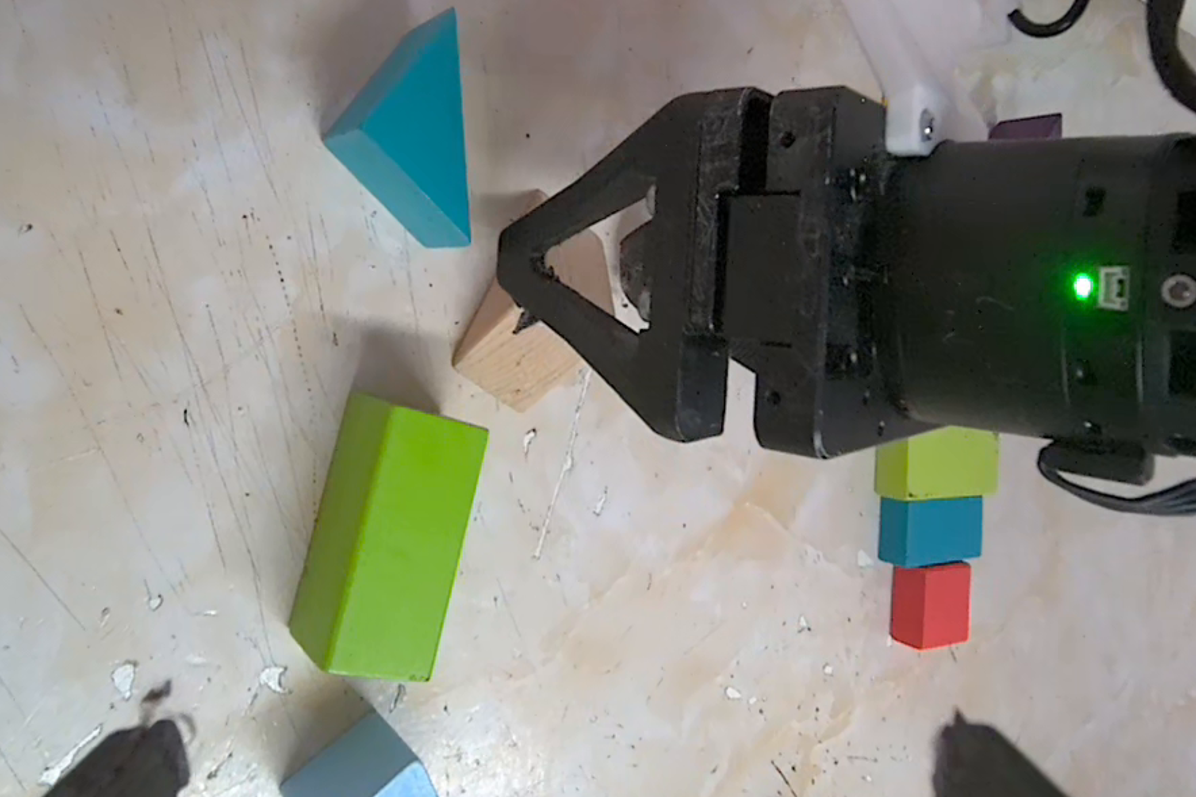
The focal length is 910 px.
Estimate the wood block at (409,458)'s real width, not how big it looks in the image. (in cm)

3.8

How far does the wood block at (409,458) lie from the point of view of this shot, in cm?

22.2

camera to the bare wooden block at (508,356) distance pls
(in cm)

26.8

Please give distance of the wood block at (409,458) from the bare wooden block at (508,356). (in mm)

55

